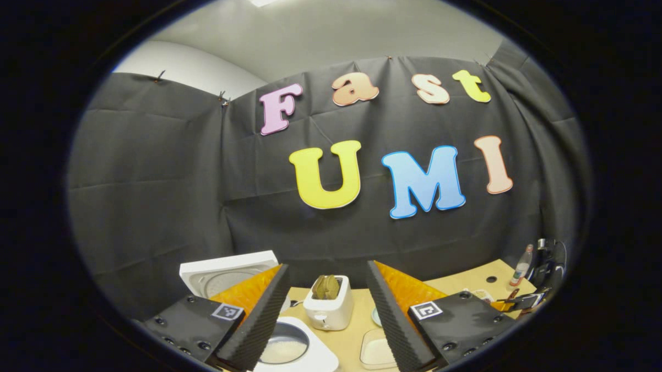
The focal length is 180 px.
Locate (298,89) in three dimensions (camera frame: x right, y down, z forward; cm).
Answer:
(-19.6, -67.2, 91.2)

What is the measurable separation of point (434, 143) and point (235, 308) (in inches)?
34.12

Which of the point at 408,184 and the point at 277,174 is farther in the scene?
the point at 277,174

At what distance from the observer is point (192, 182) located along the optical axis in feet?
2.61

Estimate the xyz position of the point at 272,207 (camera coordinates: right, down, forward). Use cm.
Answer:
(-31.2, 12.9, 90.3)

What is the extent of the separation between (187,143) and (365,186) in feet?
3.54

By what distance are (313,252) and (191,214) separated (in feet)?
2.37

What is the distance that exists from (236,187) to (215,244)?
424mm

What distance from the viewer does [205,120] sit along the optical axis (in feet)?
3.04

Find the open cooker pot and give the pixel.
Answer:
[287,346]

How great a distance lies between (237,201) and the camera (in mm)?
963

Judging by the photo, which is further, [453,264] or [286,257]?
[286,257]

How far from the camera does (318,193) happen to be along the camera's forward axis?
84.5 centimetres

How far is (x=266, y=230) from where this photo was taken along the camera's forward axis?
0.90m

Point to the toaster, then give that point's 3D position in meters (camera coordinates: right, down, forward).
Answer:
(329, 308), at (-0.001, 0.439, 0.429)

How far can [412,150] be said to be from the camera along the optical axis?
2.363 ft

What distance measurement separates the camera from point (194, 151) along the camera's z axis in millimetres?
829

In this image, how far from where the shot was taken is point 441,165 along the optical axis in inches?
26.11

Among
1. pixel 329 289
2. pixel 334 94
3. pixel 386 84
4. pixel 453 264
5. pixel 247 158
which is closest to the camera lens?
pixel 329 289
